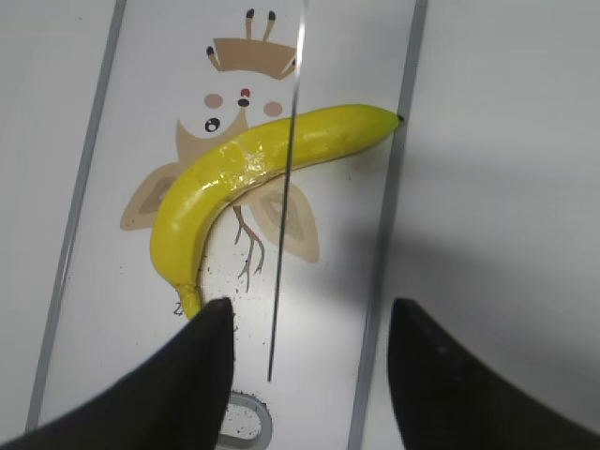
Less than 13 cm between the lens and the surface at (79,251)? -> No
What's the camera depth reading for the surface at (62,395)? -> 33 cm
dist the surface at (202,256) to the surface at (88,105)? -> 14 cm
From this vantage point, how far off is the surface at (202,256)? -> 32 cm
Given the surface at (88,105) and the surface at (551,284), return the one closer to the camera. -> The surface at (551,284)
